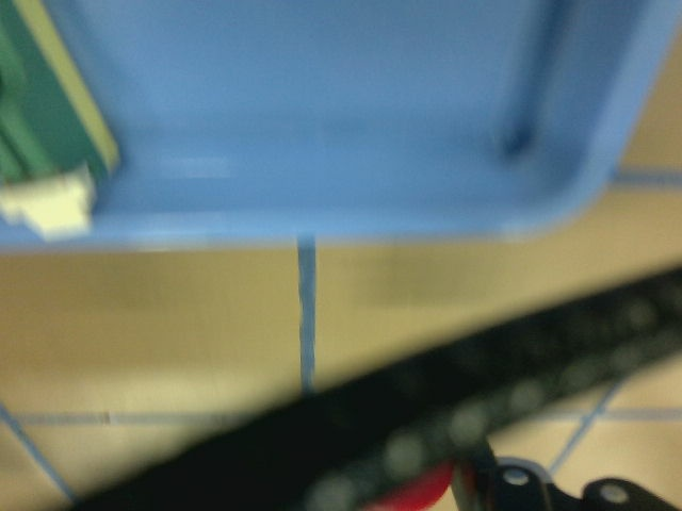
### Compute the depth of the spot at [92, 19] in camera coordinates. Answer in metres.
approximately 0.190 m

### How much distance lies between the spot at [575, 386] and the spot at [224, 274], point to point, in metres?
approximately 0.216 m

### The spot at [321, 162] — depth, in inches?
approximately 9.2 in

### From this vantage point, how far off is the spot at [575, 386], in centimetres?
approximately 11.2 cm

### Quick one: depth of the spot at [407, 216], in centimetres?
approximately 22.8 cm

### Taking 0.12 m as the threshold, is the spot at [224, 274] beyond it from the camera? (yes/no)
yes

